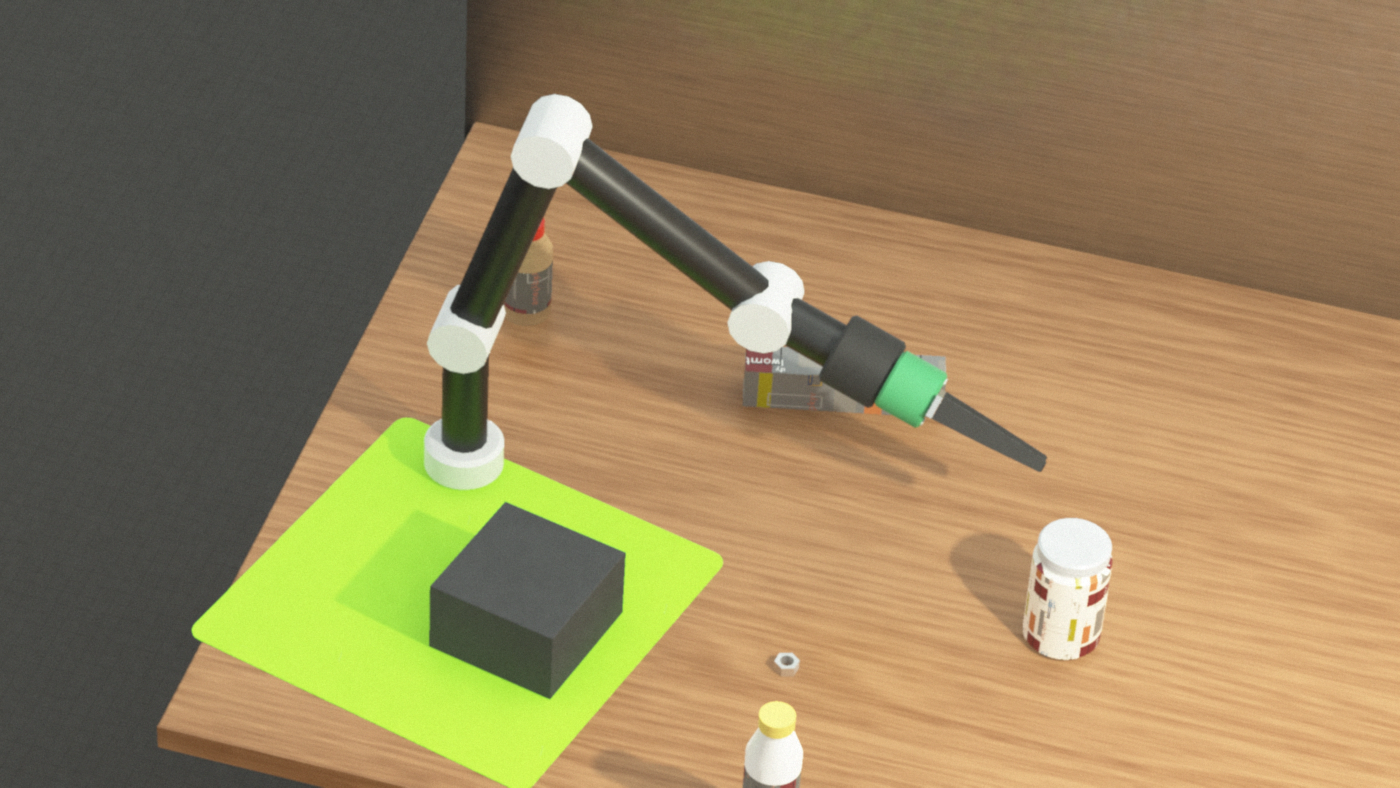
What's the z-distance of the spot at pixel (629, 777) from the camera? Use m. 3.63
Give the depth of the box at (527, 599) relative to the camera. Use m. 3.68
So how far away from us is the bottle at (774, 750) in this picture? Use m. 3.49
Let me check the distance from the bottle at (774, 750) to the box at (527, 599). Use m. 0.30
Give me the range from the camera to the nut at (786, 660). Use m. 3.74
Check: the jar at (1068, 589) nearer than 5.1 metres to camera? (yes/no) yes
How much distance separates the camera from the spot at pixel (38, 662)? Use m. 4.73
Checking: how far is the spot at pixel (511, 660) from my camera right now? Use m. 3.69
